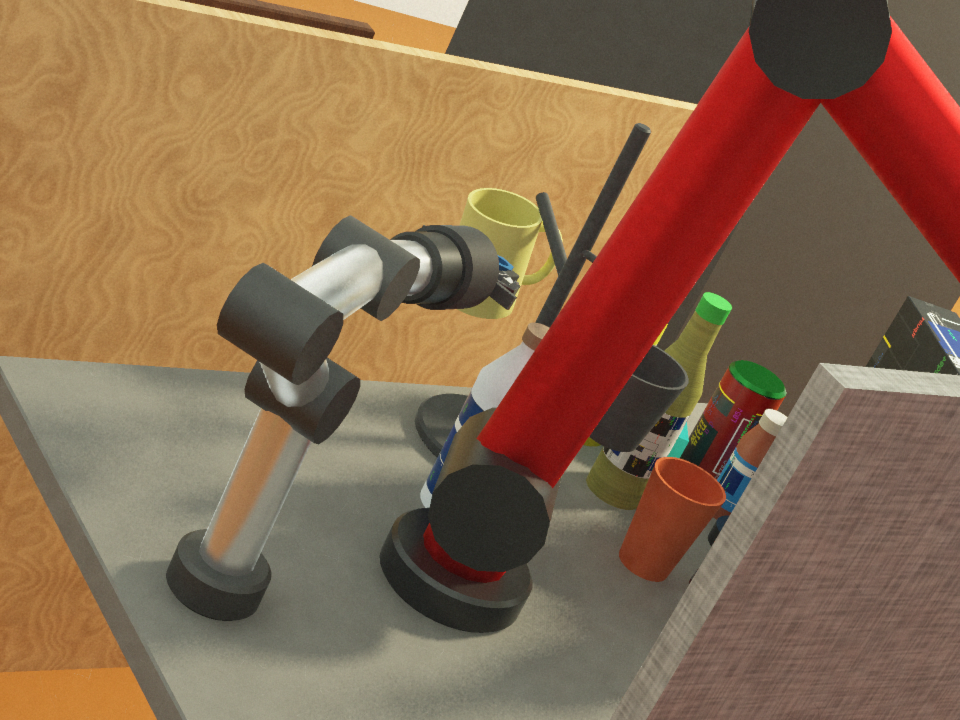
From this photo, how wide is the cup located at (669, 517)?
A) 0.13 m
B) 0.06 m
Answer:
B)
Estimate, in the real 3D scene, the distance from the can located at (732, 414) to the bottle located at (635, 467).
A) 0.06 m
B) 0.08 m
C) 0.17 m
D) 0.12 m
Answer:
C)
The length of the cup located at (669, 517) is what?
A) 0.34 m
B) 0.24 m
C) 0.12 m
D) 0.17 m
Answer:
C)
